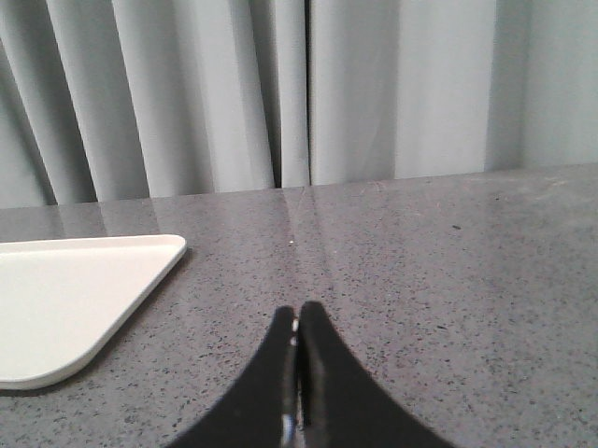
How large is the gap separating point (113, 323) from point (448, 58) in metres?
0.504

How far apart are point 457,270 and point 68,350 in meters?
0.294

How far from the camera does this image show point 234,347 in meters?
0.302

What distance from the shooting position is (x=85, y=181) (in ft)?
2.376

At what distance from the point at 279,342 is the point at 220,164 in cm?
60.2

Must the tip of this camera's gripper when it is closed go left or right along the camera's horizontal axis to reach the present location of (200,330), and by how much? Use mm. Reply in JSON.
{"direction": "left", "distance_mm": 70}

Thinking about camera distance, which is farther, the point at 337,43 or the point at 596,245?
the point at 337,43

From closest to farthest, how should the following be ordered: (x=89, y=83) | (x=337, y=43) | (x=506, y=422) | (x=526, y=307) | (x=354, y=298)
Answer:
1. (x=506, y=422)
2. (x=526, y=307)
3. (x=354, y=298)
4. (x=337, y=43)
5. (x=89, y=83)

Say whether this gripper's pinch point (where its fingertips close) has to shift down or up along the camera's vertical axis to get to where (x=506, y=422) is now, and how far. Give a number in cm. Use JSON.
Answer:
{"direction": "down", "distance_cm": 6.8}

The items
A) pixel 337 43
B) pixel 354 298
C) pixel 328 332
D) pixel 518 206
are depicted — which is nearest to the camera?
pixel 328 332

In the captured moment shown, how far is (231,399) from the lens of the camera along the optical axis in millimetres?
73

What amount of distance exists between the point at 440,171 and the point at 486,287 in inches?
13.34

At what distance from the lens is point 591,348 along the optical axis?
0.266 metres

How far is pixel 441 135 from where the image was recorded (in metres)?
0.635

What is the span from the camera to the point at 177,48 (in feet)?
2.102

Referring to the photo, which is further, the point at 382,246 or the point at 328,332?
the point at 382,246

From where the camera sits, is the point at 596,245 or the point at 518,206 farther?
the point at 518,206

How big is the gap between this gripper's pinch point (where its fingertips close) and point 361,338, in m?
0.191

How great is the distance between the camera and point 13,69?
2.077 feet

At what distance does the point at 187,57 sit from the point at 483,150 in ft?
1.389

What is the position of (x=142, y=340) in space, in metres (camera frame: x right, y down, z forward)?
(-0.107, 0.088, 0.322)

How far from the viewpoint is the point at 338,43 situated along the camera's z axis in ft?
1.924

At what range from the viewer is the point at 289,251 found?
0.441m

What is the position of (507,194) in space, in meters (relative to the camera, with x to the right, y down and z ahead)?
(0.242, -0.021, 0.530)

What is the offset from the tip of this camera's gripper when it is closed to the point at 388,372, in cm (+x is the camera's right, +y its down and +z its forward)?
(5.0, 5.9, 14.7)

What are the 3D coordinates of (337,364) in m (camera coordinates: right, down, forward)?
(0.007, 0.027, 0.083)

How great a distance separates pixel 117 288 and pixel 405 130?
444mm
